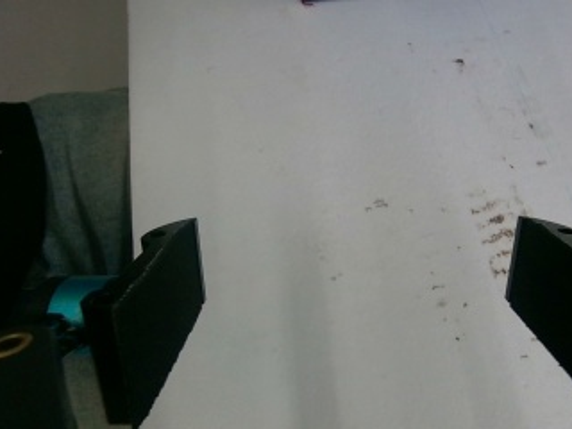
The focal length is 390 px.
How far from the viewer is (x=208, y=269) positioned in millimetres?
247

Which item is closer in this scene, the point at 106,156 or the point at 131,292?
the point at 131,292

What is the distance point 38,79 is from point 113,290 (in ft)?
4.248

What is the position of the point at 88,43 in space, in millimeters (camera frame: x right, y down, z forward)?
(-571, -497, 1165)

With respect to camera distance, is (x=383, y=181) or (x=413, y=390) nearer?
(x=413, y=390)

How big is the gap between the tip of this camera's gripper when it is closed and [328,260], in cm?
13.8

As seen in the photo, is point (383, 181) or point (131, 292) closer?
point (131, 292)

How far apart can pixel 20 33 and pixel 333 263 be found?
1.359m

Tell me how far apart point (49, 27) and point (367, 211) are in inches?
51.95

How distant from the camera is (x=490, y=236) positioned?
25.0 centimetres

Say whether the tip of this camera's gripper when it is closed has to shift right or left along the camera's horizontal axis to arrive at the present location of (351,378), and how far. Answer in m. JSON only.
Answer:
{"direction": "right", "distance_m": 0.021}

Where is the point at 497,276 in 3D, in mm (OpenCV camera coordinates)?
(137, 40, 241)

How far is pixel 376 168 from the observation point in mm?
270

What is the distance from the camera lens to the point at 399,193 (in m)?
0.263

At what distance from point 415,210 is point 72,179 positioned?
0.321 meters

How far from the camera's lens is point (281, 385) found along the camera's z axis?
222 millimetres

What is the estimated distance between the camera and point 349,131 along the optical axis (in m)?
0.281

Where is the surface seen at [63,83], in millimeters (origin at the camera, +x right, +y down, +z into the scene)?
(-612, -363, 1112)

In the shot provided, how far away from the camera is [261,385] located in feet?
0.730

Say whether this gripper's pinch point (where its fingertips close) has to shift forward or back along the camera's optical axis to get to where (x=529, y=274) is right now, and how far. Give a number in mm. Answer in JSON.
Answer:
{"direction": "back", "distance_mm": 22}

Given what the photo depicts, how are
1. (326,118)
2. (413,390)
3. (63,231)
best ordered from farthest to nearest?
(63,231)
(326,118)
(413,390)

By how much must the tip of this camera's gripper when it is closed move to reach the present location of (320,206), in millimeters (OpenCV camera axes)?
(7, -12, 149)

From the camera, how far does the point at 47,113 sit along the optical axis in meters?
0.404

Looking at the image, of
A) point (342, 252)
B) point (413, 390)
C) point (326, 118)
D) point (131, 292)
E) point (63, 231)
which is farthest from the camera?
point (63, 231)

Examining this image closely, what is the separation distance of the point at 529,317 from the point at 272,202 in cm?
18.8

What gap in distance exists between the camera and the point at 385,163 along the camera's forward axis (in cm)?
27.1

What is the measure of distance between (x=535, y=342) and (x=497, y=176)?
0.113 meters
